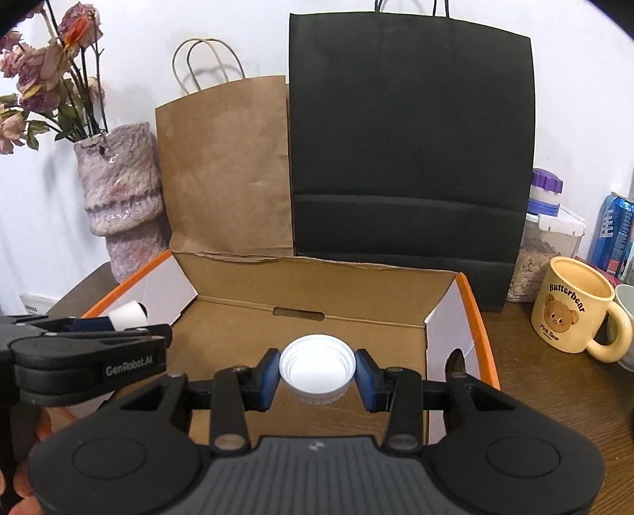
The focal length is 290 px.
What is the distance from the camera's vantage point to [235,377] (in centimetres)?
9.1

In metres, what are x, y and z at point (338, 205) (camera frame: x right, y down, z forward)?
(0.021, -0.081, 0.290)

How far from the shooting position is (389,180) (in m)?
0.27

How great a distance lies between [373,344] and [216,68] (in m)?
0.42

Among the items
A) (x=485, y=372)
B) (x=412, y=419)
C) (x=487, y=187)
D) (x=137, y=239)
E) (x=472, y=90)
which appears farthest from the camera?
(x=137, y=239)

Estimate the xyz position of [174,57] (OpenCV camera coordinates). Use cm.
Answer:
(-21.6, -34.2, 30.0)

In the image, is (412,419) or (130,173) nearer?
(412,419)

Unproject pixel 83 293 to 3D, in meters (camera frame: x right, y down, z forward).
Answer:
(-0.404, 0.013, 0.387)

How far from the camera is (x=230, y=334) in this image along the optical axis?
0.30m

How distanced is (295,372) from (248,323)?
0.19m

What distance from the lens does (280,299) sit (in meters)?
0.33

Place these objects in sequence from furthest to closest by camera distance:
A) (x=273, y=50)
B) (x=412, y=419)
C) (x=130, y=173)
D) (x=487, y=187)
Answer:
(x=130, y=173) → (x=273, y=50) → (x=487, y=187) → (x=412, y=419)

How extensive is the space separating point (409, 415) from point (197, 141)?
38.2 cm

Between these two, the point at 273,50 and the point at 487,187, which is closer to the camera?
the point at 487,187

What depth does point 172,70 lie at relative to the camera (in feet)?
1.04

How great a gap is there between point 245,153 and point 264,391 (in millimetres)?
301

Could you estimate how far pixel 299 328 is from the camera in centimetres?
30.8

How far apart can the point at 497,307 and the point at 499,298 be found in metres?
0.01

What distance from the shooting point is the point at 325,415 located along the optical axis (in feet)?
0.71

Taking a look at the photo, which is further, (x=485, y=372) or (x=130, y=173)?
(x=130, y=173)

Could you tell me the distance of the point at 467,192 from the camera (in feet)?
0.84

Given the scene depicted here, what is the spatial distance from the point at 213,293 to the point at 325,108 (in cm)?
24.6

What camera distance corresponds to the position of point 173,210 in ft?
1.27
